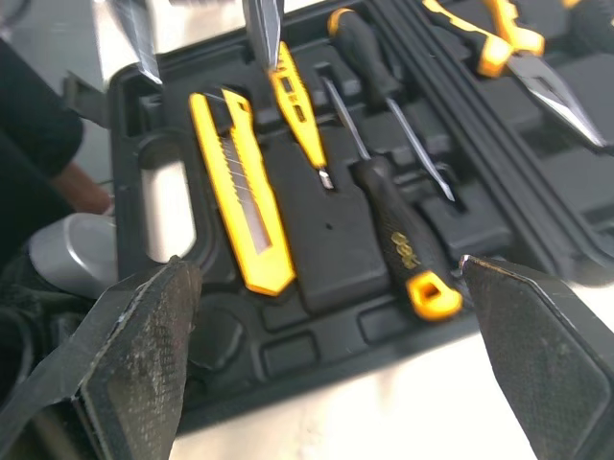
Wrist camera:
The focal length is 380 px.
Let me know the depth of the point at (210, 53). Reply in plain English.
Its depth is about 25.6 centimetres.
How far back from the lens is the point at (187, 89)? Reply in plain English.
The camera is 24.6 centimetres from the point at (187, 89).
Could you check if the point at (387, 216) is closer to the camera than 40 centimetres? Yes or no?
Yes
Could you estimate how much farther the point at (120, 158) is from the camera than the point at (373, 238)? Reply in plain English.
Close to 3.6 centimetres.
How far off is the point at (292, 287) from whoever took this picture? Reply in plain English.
It's about 18.0 centimetres away.
